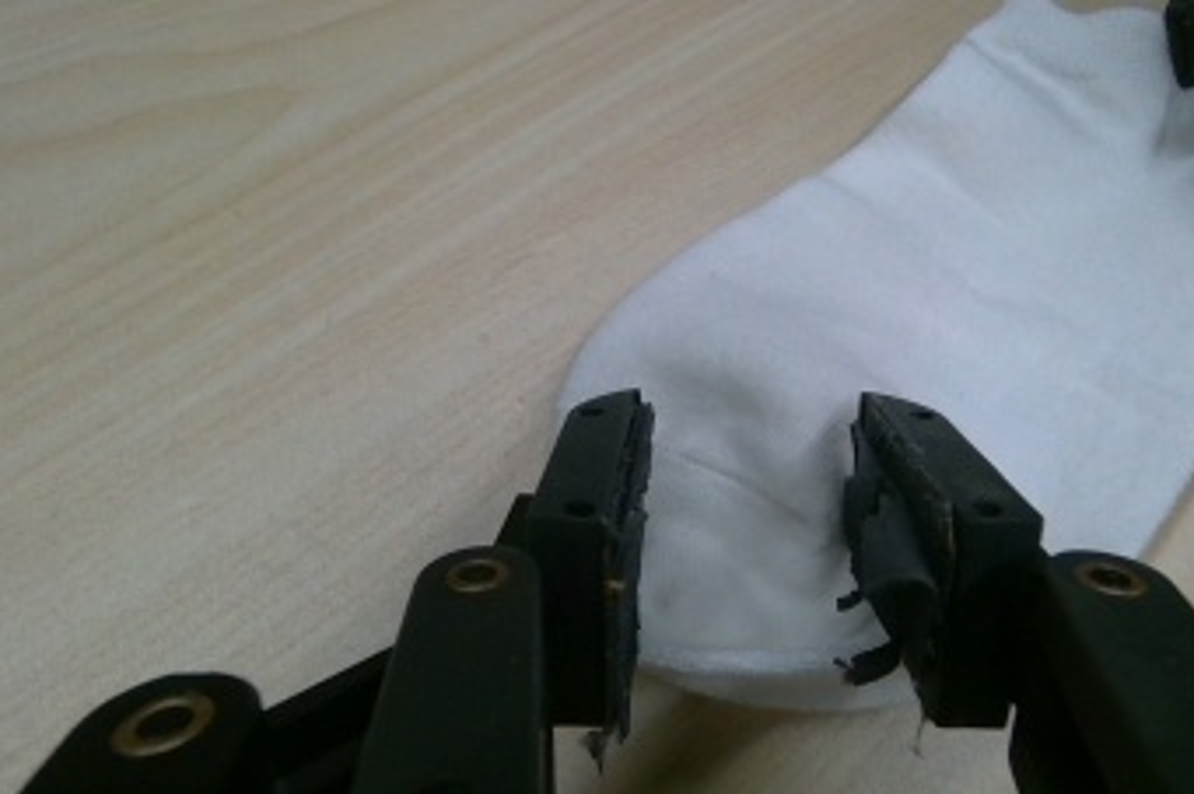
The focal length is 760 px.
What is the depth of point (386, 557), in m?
0.109
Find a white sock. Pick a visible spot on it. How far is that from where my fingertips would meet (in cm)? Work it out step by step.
Where the fingertips would meet: at (751, 470), depth ≈ 11.4 cm
White sock: at (1024, 271), depth ≈ 13.7 cm
Forward = object depth - fingertip depth = 13.7 - 11.4 = 2.3 cm
Right of the fingertips ≈ 5.1 cm
Down from the fingertips ≈ -3.5 cm
Straight-line distance = sqrt(forward^2 + right^2 + down^2) = sqrt(2.3^2 + 5.1^2 + (-3.5)^2) = 6.6 cm
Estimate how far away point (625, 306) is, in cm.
11.9
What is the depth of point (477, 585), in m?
0.067
